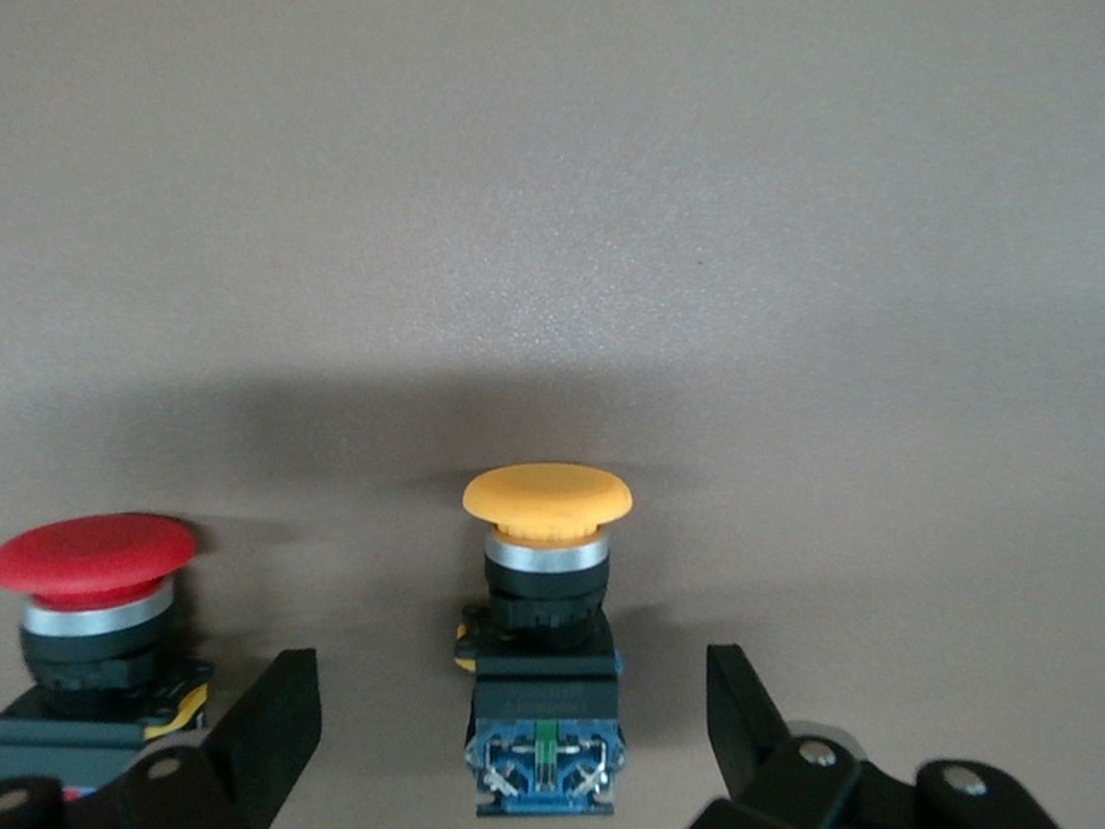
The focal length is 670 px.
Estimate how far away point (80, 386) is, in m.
0.164
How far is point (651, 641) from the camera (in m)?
0.181
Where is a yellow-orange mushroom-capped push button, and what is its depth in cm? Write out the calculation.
Position in the image: (543, 505)
Edges: (463, 506), (631, 506)
Size in the image = 631 − 463 = 168 px
Real size ≈ 4.0 cm
Depth = focal length × real size ÷ size in the image = 670 × 4.0 ÷ 168 = 16.0 cm
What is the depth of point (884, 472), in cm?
17.9
